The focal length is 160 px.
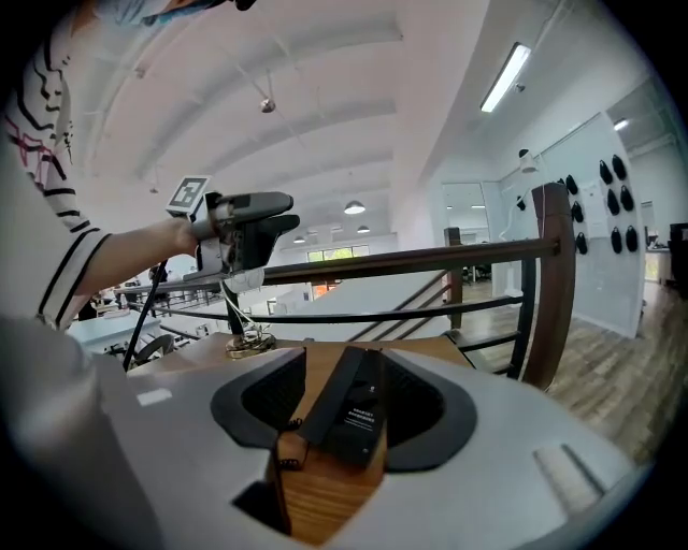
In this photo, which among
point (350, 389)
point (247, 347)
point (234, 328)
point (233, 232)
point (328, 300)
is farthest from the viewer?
point (328, 300)

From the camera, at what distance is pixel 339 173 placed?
13.651 ft

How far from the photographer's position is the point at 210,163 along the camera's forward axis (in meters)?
2.830

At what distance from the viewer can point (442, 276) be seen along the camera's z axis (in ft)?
6.132

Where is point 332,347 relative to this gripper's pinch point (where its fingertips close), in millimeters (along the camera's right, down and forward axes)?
(-23, 205, 408)

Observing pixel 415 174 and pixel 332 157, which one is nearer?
pixel 415 174

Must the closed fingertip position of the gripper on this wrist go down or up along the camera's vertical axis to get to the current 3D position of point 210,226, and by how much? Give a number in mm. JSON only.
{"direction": "up", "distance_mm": 107}

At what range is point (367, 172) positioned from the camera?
13.778 ft

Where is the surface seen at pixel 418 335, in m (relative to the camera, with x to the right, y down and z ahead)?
(0.995, 0.840, 1.898)

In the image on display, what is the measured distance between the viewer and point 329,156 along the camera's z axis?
3.471 meters

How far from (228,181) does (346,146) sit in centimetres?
327.1

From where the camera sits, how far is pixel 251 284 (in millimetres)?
478

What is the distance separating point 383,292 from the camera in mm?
2088

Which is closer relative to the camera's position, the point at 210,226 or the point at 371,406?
the point at 210,226

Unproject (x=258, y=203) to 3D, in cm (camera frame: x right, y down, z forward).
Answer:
(-9.7, -7.9, 17.0)

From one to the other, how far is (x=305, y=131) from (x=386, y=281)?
3273mm

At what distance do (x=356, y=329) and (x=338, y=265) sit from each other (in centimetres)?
169.4

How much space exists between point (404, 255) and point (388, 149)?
413.5 cm

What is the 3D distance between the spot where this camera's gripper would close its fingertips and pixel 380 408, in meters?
0.190

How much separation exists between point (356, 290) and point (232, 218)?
2.073 meters

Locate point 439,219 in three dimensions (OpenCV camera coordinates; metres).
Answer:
(1.837, -0.962, 2.719)

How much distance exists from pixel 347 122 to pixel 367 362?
380.6cm

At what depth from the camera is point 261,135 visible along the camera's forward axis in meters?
2.534

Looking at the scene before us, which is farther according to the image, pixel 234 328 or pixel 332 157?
pixel 332 157

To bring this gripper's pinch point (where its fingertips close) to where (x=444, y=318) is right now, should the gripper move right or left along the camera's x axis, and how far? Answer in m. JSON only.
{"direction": "right", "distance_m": 1.350}

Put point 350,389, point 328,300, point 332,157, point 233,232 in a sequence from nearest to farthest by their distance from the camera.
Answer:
point 233,232 < point 350,389 < point 328,300 < point 332,157

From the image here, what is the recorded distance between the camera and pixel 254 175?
369.9 cm
